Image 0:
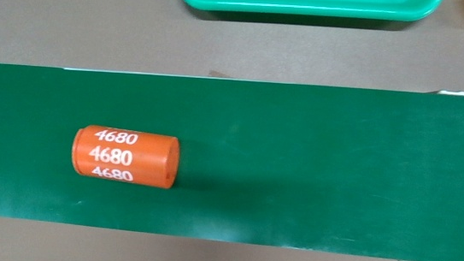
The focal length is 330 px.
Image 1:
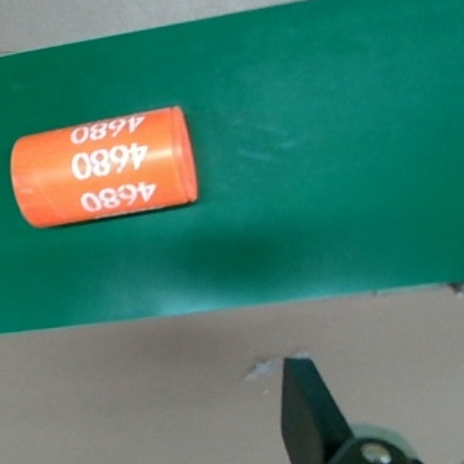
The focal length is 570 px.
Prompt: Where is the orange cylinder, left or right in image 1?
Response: Left

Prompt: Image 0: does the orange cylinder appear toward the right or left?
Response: Left

